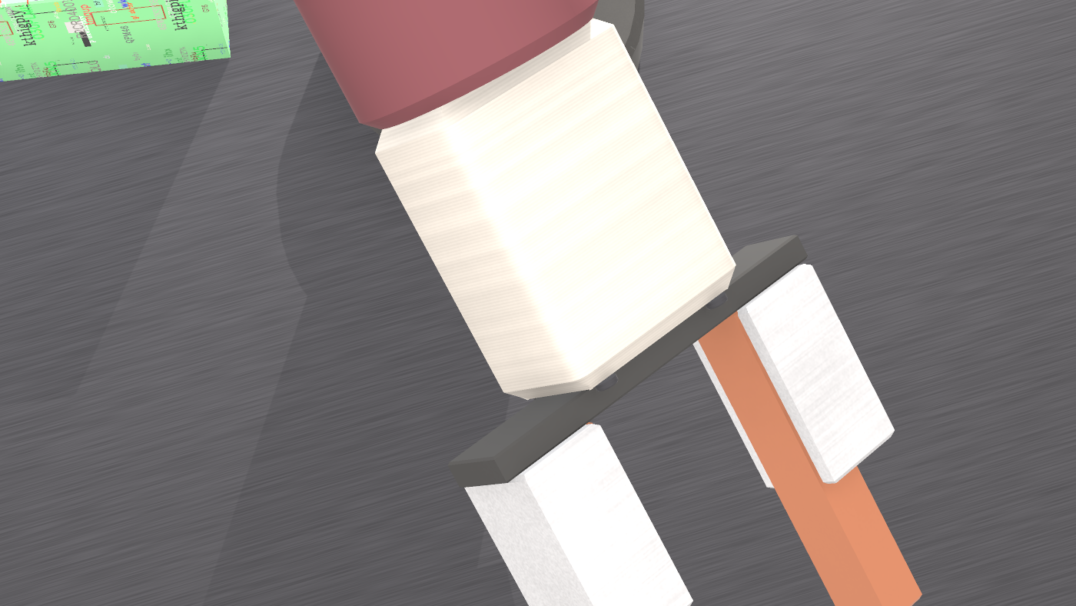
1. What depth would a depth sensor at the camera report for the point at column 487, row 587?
roughly 0.880 meters
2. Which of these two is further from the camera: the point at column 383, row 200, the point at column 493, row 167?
the point at column 383, row 200
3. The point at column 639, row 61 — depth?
roughly 0.966 meters
